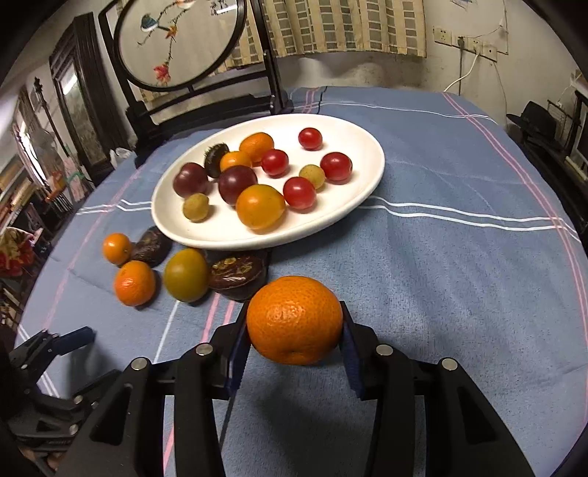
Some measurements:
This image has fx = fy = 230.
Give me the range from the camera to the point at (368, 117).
0.328 m
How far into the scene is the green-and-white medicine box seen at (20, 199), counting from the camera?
I don't see the green-and-white medicine box anywhere in the frame.
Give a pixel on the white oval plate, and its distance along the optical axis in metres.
(367, 146), 0.221 m
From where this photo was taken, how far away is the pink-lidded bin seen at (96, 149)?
I'd need a view that shows the pink-lidded bin, and this one doesn't.
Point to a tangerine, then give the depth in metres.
(294, 319), 0.090 m
